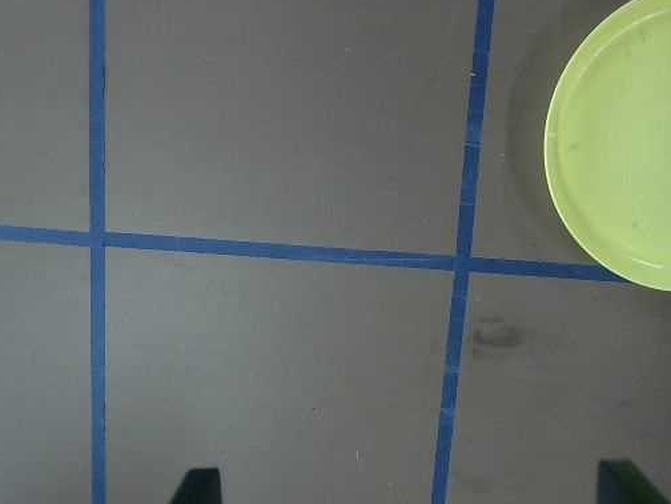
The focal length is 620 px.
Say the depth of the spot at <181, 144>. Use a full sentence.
The distance from the camera to the spot at <181, 144> comes out to 40.2 cm.
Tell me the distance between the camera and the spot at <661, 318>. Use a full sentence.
In camera coordinates, the spot at <661, 318> has a depth of 39.5 cm.
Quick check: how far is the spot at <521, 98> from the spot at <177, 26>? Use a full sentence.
As the crow flies, the spot at <521, 98> to the spot at <177, 26> is 21.9 cm.
